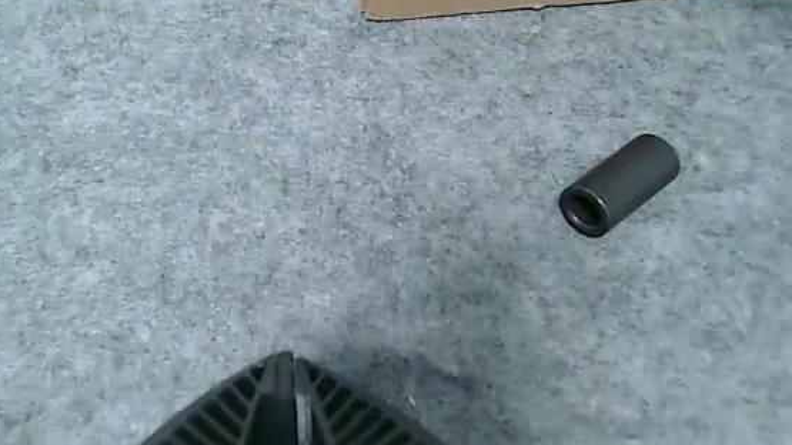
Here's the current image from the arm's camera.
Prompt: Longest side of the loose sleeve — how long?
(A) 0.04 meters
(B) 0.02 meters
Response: A

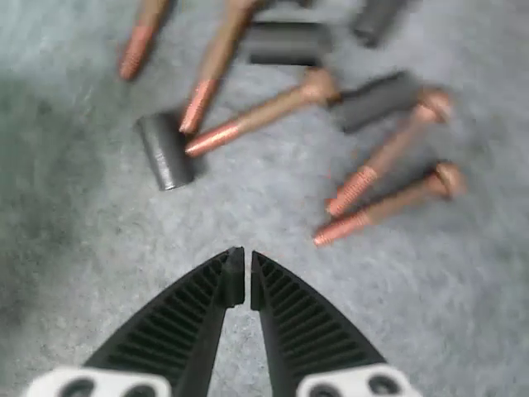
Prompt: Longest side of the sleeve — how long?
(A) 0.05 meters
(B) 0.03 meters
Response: B

